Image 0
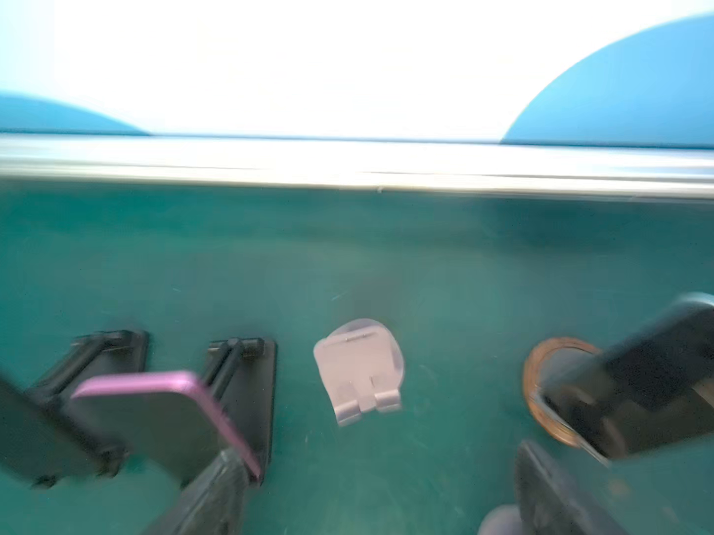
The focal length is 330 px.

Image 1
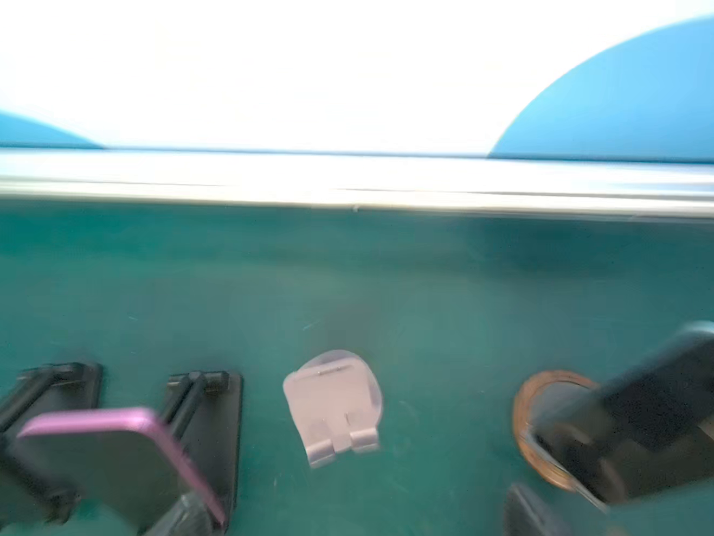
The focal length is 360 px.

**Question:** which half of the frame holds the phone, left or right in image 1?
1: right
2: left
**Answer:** 1

